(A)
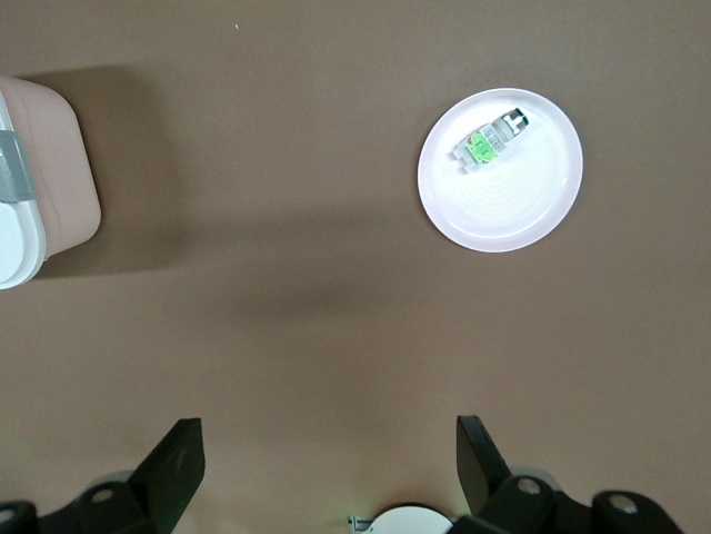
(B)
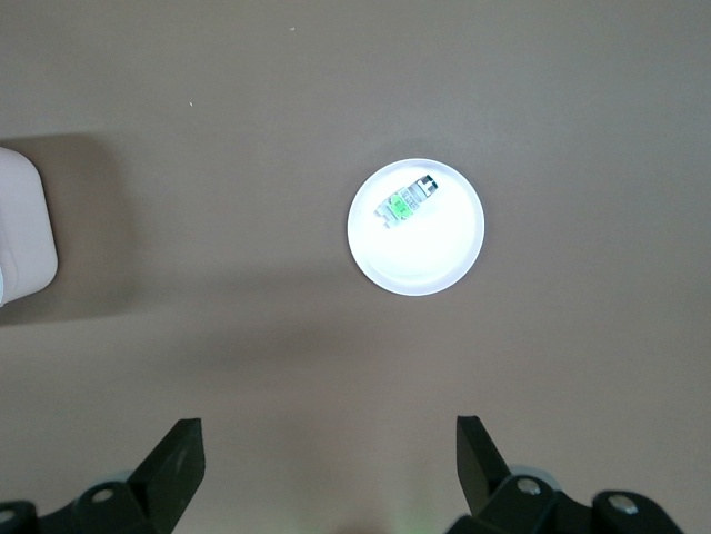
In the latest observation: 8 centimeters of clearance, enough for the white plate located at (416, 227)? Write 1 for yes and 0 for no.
0

